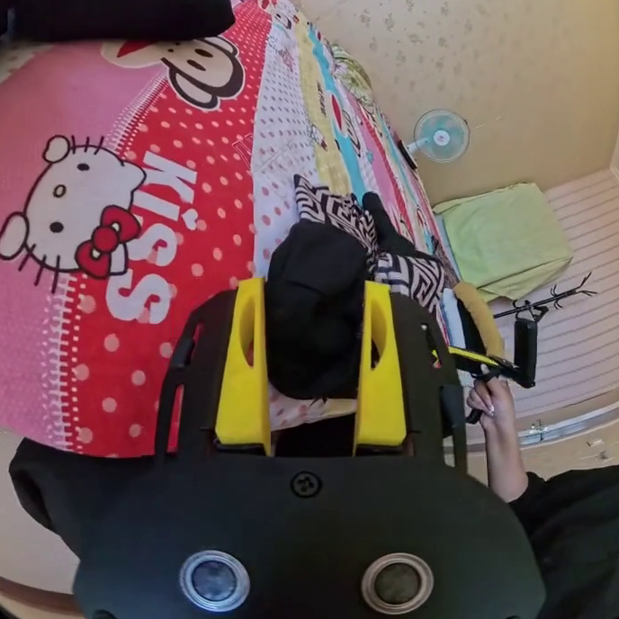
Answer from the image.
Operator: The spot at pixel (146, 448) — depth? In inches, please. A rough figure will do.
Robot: 4 inches.
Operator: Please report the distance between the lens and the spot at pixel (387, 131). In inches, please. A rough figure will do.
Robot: 49 inches.
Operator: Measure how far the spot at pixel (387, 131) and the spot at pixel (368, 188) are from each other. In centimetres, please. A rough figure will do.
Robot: 108 centimetres.
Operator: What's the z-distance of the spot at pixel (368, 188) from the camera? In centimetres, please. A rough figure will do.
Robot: 55 centimetres.
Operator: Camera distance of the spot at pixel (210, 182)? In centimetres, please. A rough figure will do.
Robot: 16 centimetres.
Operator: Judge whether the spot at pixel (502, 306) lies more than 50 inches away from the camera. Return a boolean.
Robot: True
